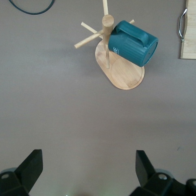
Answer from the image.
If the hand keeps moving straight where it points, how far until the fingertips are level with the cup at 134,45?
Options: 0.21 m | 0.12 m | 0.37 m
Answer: 0.21 m
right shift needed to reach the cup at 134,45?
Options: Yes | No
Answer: Yes
